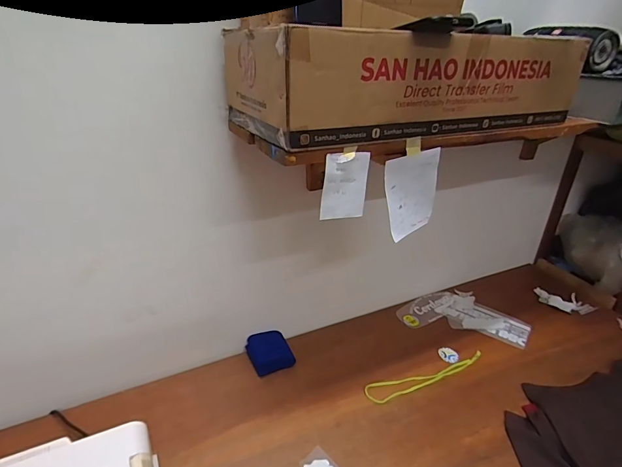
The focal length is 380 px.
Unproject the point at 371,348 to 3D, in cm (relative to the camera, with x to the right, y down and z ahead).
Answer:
(17.6, 33.4, 110.2)

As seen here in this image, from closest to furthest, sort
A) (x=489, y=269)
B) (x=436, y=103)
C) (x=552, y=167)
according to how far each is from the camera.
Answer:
1. (x=436, y=103)
2. (x=552, y=167)
3. (x=489, y=269)

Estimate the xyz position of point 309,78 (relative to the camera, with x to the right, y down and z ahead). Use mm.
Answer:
(-2, -201, 494)

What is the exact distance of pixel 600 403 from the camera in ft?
3.073

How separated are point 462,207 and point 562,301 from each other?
484 millimetres

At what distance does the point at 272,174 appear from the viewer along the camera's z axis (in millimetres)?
1001

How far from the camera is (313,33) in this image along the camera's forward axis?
0.472 m

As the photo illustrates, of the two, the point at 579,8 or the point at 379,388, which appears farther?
the point at 579,8

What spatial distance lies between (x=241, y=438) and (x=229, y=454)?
0.142 feet

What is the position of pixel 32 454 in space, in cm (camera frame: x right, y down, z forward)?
(-46.2, 36.7, 63.0)

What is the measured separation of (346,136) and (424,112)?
0.146 meters

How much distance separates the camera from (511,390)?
3.288ft

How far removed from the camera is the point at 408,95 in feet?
1.882

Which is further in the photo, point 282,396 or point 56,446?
point 282,396

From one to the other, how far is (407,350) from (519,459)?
360 mm

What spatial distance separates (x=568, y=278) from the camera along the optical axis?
1459mm

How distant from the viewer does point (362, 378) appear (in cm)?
102.4

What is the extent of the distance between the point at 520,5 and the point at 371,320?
3.818 feet

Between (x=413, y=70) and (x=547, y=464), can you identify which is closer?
(x=413, y=70)

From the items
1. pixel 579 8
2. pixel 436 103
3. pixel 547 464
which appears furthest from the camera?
pixel 579 8

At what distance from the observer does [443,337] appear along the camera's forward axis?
1154 millimetres

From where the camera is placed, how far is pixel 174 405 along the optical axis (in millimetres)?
931

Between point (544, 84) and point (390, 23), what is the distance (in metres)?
0.314
